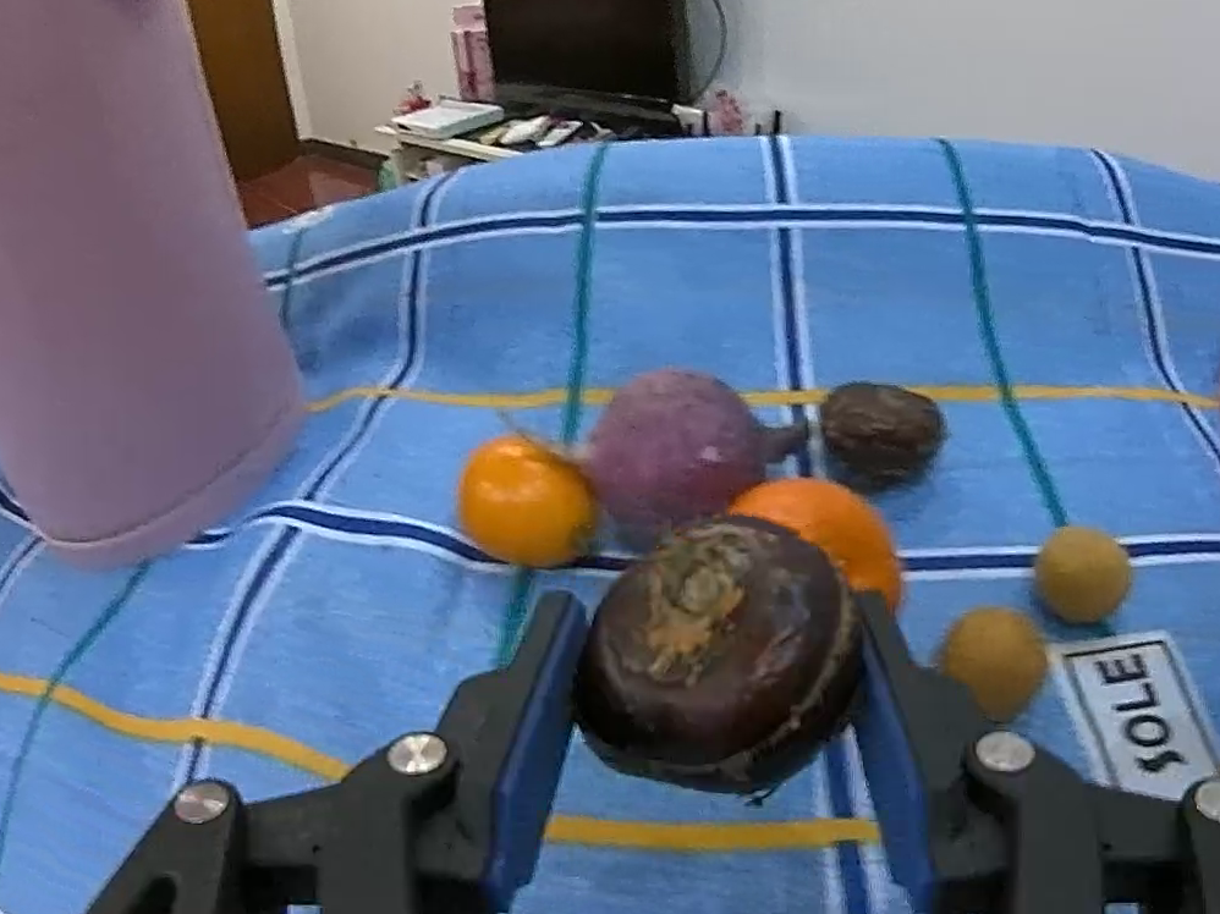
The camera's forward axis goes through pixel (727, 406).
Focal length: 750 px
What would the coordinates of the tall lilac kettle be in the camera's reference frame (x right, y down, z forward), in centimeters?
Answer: -18.2, -1.8, 18.9
